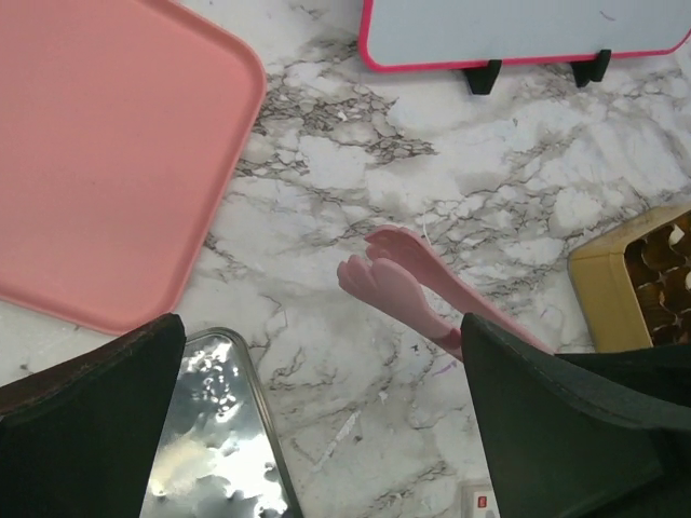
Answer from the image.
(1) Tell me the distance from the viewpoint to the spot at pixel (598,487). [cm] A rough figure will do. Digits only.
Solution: 7
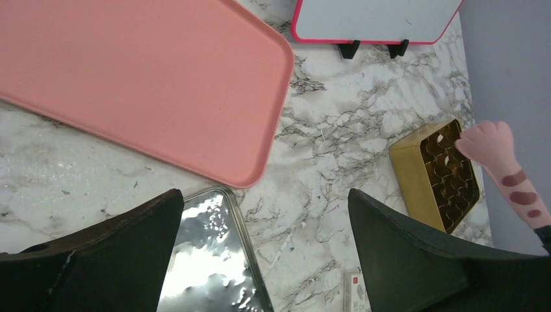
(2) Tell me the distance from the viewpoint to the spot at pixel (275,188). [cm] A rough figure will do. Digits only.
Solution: 37
